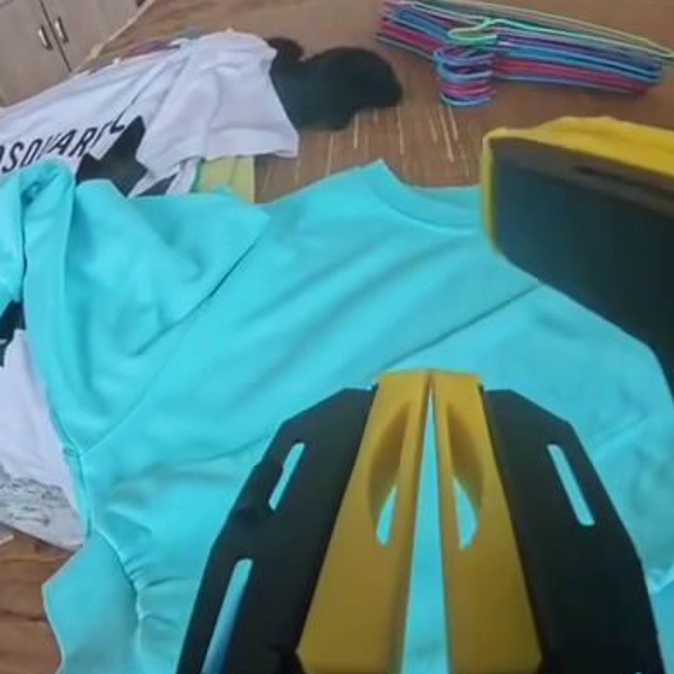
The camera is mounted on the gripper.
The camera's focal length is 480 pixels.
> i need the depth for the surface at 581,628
56mm or so.
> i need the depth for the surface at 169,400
401mm.
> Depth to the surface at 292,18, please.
The camera is 1158mm from the surface at 292,18.
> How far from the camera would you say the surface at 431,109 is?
715mm.
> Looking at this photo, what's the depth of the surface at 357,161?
Its depth is about 651mm.
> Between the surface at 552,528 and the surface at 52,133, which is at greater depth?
The surface at 52,133 is more distant.
